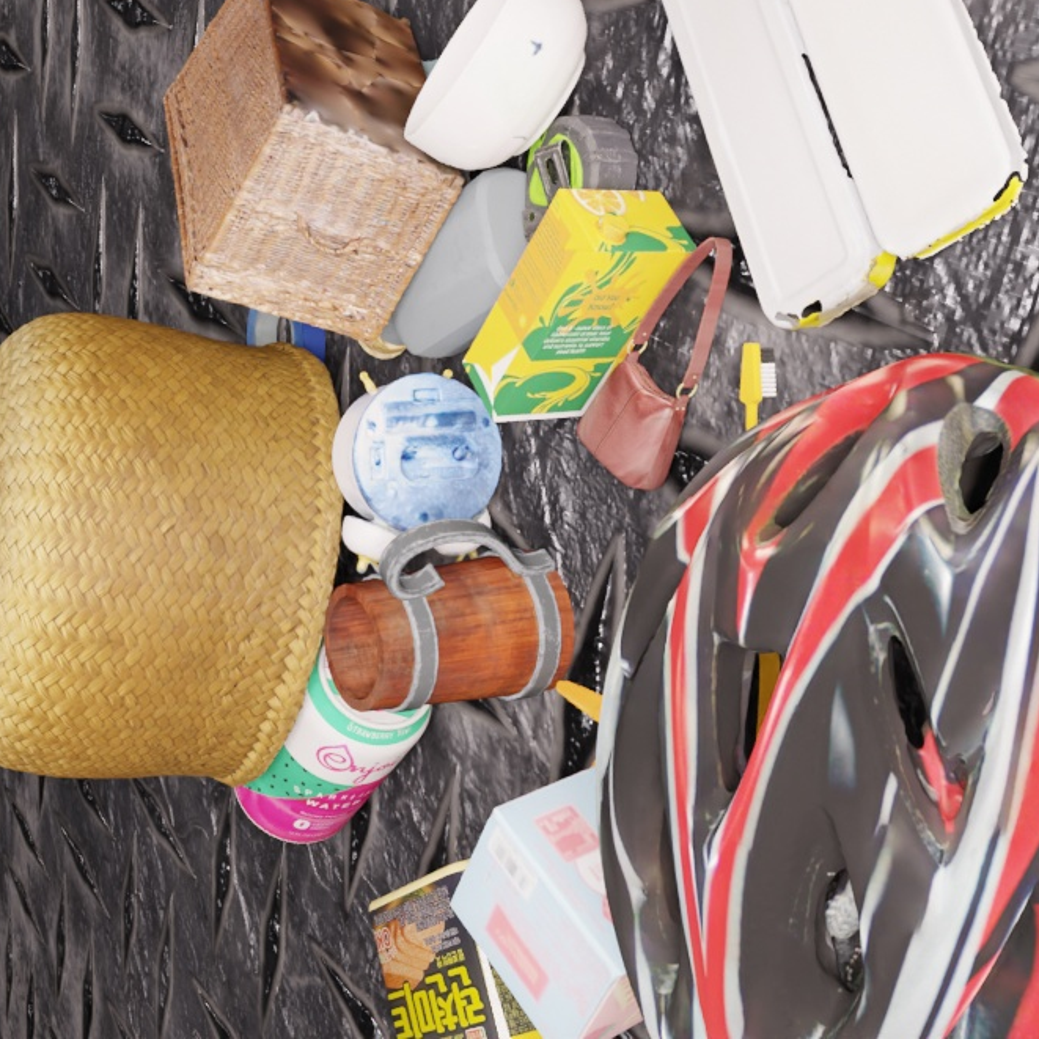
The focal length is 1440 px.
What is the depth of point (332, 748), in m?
0.87
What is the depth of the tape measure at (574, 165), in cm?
69.8
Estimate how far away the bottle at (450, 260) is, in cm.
79.6
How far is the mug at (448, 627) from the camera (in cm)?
75.1
